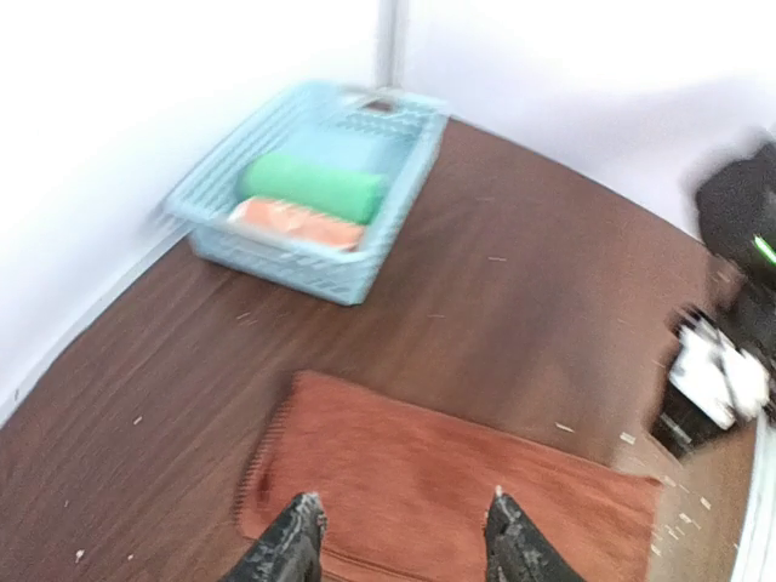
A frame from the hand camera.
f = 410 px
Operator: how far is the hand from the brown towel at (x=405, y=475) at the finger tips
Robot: around 0.228 metres
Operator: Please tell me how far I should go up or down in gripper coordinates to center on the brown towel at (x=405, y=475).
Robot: 0.164 metres down
